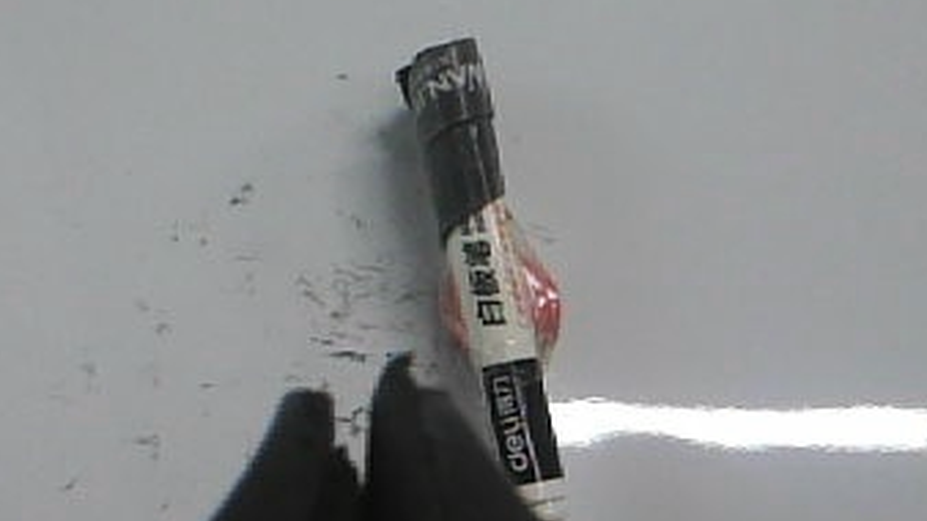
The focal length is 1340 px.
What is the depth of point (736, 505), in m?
0.330
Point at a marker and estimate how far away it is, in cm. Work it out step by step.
Pixel: (442, 89)
Endpoints: (437, 48), (562, 514)
Span in pixels = √((562 - 437)² + (514 - 48)²) = 482 px
True span ≈ 11.4 cm
Depth = focal length · true span / span in pixels = 1340 · 11.4 / 482 = 31.7 cm
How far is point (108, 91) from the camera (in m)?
0.355
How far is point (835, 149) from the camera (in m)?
0.352
